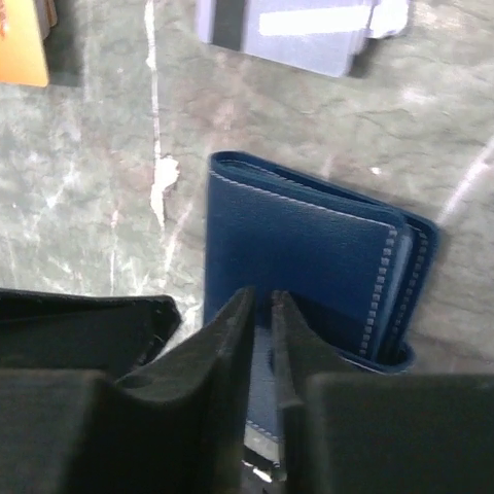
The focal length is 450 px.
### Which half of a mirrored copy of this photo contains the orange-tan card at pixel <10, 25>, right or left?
Right

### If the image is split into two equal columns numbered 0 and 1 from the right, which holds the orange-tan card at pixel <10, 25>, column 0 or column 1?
Column 1

